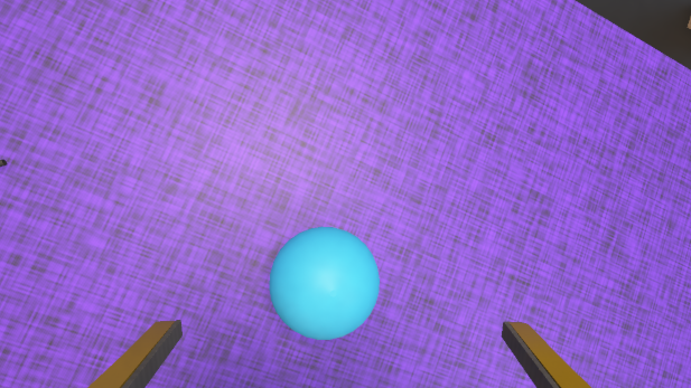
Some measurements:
Depth reading at the point at (19, 111)? No need to be exact.
22 centimetres
Work out how far the point at (397, 126) is from the ball at (324, 283). No need to be exact.
14 centimetres
Depth estimate for the ball at (324, 283), please. No need to be exact.
18 centimetres
What's the depth to the point at (413, 257)? No need to be exact.
26 centimetres
what depth is the point at (426, 179) at
No need to be exact.
27 centimetres
Estimate depth: the point at (397, 126). No need to be exact.
27 centimetres
Find the distance between the point at (413, 257) and the point at (237, 348). No need to be exact.
14 centimetres
Depth estimate for the point at (321, 178), please. No need to be exact.
25 centimetres
